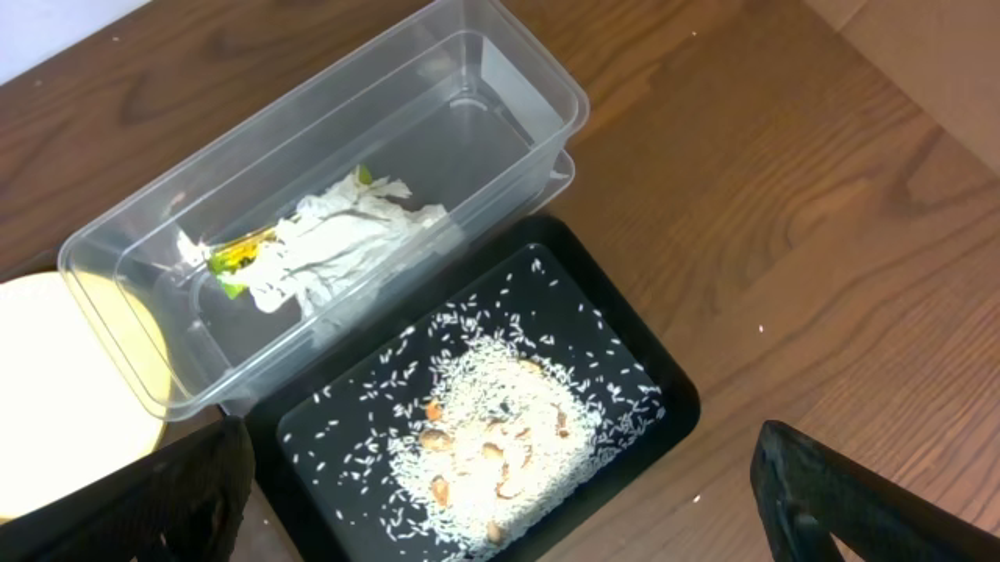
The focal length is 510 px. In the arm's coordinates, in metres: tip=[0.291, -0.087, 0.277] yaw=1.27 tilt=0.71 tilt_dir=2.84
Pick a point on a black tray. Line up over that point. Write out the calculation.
Black tray: pixel (539, 234)
Spot straight below the gripper: (497, 436)
Offset right in the picture ≈ 0.034 m
Offset up in the picture ≈ 0.155 m
Picture right, in the arm's axes = (cos(yaw), sin(yaw)) = (cos(1.27), sin(1.27)) = (0.296, 0.955)
Picture up, in the arm's axes = (-sin(yaw), cos(yaw)) = (-0.955, 0.296)
Move = offset right × picture right + offset up × picture up = 0.034 × (0.296, 0.955) + 0.155 × (-0.955, 0.296) = (-0.138, 0.078) m
Goal = tip + move = (0.291, -0.087) + (-0.138, 0.078) = (0.153, -0.009) m
Distance to move = √((-0.138)² + 0.078²) = 0.159 m
Lined up to begin with (within 0.02 m)? 0.159 ≥ 0.02, so no
